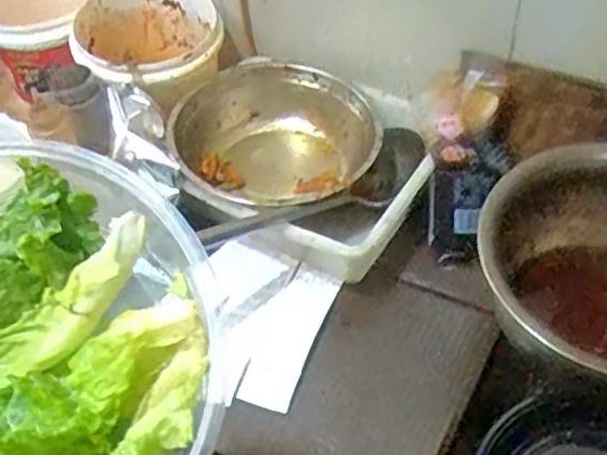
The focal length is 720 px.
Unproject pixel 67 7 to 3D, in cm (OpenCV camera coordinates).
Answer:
(-33.5, -31.3, 102.0)

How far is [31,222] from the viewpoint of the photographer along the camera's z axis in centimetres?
37.7

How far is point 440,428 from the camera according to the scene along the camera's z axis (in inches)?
27.82

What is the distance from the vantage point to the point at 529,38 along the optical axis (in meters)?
0.80

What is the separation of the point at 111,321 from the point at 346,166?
0.57 metres

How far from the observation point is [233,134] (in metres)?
0.92

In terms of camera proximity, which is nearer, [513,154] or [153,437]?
[153,437]

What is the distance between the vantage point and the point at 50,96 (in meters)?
0.86

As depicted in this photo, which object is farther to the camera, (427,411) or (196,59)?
(196,59)

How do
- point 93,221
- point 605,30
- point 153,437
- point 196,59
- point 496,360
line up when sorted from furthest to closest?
point 196,59 > point 605,30 > point 496,360 > point 93,221 > point 153,437

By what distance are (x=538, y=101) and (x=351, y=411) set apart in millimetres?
387

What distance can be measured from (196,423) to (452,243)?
1.766ft

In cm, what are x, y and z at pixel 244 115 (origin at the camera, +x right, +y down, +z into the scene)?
(-7.6, -14.5, 93.1)

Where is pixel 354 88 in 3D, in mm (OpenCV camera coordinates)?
(65, -175, 909)

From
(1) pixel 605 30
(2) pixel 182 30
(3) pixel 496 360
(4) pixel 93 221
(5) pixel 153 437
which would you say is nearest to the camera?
(5) pixel 153 437

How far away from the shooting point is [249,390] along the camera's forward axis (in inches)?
29.38

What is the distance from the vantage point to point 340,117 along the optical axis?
0.92 metres

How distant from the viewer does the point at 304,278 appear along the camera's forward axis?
0.83m

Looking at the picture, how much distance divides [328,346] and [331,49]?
17.16 inches

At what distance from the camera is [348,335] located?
789mm

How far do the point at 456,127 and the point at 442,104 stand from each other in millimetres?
30

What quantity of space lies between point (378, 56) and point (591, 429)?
584 mm
